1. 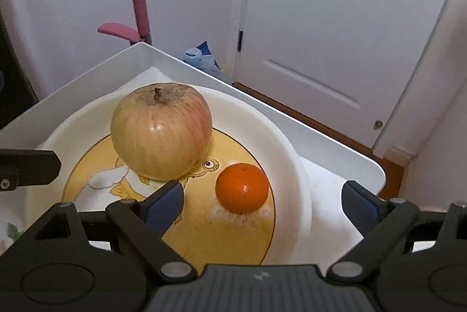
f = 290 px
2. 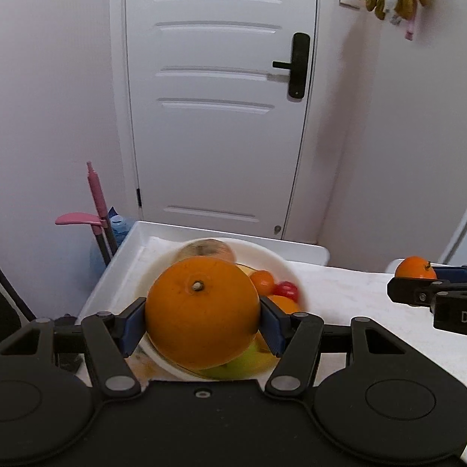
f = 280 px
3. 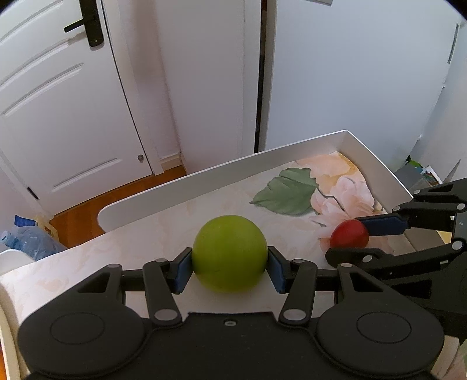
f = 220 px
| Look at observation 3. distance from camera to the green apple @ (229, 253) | 0.118 m |
